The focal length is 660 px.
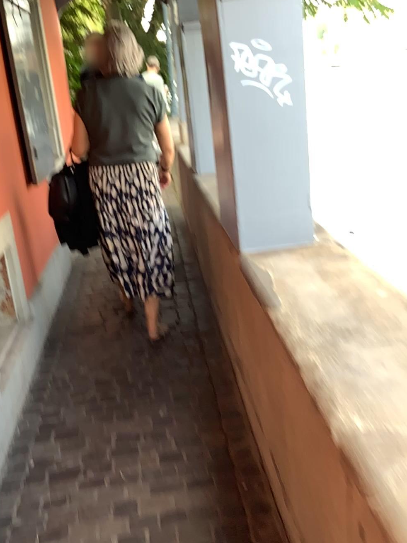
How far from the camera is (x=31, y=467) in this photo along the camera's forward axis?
2.54 metres

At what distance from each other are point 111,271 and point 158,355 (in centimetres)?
56

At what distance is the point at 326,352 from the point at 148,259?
2126 mm

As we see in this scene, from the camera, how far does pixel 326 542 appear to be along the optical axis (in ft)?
4.90

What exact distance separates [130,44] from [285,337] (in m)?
2.23

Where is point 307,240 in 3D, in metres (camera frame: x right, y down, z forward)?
(0.39, -0.12, 2.52)

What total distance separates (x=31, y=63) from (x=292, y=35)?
2381mm

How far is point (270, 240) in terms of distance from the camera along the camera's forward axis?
248cm

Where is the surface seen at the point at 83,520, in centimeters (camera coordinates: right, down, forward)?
(-40, 83, 219)

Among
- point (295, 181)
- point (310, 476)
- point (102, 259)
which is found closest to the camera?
point (310, 476)

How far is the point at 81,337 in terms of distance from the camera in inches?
153

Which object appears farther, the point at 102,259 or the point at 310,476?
the point at 102,259

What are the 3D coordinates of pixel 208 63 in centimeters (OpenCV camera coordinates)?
(2, -73, 238)

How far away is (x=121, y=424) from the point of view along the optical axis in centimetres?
282

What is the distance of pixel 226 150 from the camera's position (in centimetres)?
238

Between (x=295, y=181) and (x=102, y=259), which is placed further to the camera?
(x=102, y=259)

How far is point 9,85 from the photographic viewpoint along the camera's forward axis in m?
3.75

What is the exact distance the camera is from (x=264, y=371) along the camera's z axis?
2172 millimetres

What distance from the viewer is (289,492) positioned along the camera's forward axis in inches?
72.6

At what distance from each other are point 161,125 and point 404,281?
1958mm

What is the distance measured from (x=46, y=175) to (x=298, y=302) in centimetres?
261

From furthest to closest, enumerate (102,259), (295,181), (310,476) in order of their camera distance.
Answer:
(102,259)
(295,181)
(310,476)
